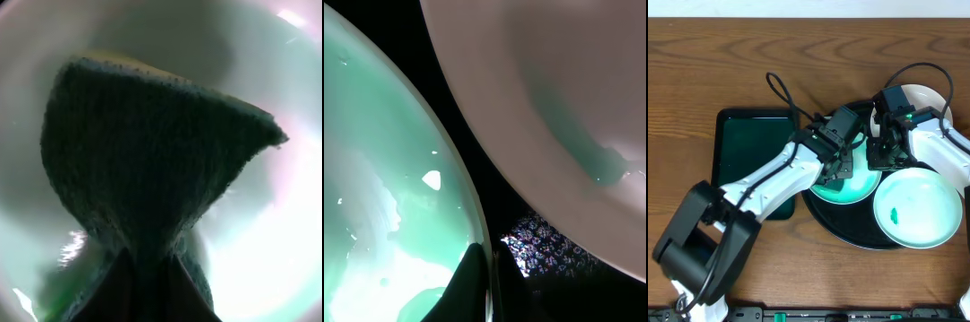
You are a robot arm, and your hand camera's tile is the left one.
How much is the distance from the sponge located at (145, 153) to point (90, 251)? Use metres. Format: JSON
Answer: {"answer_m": 0.049}
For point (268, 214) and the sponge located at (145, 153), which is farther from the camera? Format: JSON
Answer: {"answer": "point (268, 214)"}
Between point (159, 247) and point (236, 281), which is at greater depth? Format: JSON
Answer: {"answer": "point (236, 281)"}
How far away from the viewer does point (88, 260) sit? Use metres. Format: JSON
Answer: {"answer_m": 0.112}
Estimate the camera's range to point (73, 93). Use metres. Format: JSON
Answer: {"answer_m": 0.093}
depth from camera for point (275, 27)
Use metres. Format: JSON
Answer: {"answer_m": 0.107}
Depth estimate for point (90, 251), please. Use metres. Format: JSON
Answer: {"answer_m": 0.112}
